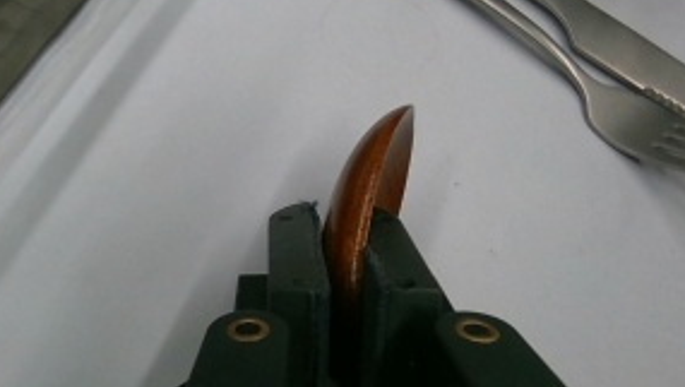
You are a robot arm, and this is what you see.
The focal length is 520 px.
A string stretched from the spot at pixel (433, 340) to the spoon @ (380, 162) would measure 37mm.
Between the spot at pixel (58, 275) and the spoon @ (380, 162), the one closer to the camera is the spoon @ (380, 162).
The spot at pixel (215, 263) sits 132mm from the camera.
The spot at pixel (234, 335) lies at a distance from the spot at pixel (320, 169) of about 88mm.
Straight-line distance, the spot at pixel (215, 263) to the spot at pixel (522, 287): 81mm.
